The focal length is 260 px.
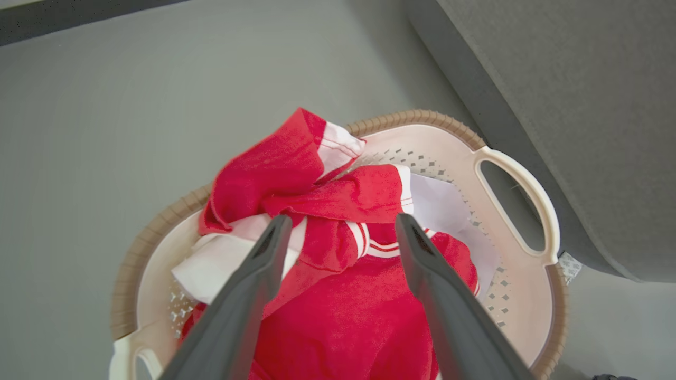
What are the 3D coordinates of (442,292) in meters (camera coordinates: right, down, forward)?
(0.028, 0.024, 0.068)

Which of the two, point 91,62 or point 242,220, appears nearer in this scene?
point 242,220

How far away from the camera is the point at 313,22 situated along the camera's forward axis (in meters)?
0.406

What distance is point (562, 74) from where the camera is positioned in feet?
0.797

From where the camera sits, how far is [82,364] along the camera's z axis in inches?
9.09

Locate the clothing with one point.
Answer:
(343, 316)

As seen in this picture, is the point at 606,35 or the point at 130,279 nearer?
the point at 130,279

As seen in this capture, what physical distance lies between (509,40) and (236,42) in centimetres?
34.6

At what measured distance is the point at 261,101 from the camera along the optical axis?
0.347 meters

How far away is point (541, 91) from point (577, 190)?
118 mm

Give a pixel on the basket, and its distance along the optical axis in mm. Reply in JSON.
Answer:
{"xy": [460, 152], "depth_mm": 234}

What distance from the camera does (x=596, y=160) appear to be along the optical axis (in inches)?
9.85

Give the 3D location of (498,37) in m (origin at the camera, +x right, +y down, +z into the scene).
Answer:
(0.177, -0.181, 0.276)

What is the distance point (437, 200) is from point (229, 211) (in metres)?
0.211

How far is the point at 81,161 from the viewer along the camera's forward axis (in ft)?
0.892

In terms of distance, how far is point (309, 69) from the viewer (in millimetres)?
381

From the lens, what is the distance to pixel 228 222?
0.562 feet

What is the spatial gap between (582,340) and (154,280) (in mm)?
565

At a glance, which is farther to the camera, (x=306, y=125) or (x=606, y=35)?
(x=606, y=35)
